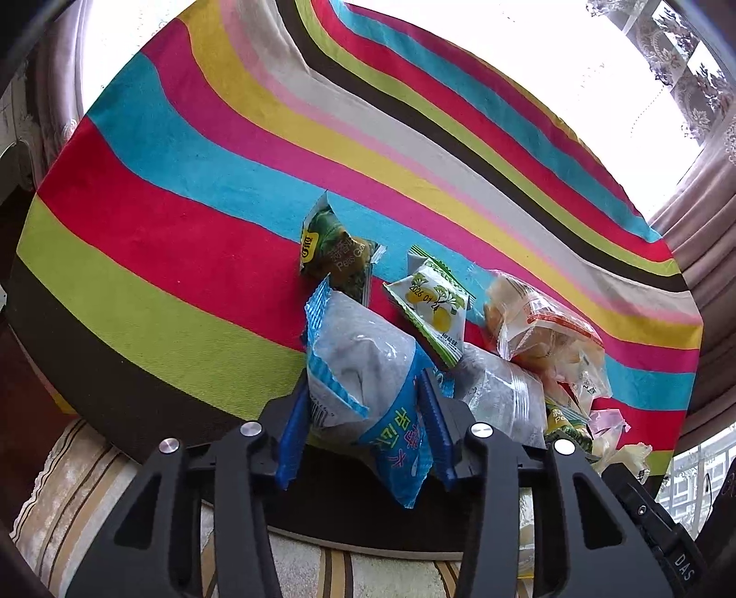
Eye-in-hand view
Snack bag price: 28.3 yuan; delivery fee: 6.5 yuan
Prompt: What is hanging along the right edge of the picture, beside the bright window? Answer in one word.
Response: Curtain

Prompt: How far away from the viewer does the point seen at 335,253 sit? Tell me briefly.
Response: The depth is 5.7 inches.

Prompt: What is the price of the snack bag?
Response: 28.3 yuan

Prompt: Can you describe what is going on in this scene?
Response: A black two-jaw gripper is closing around a plastic packet on a surface covered in brightly coloured cloth. Several other small wrapped packets lie close by. Bright windows and pale purplish curtains are in the background.

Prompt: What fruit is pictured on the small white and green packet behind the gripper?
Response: Yellow lemons

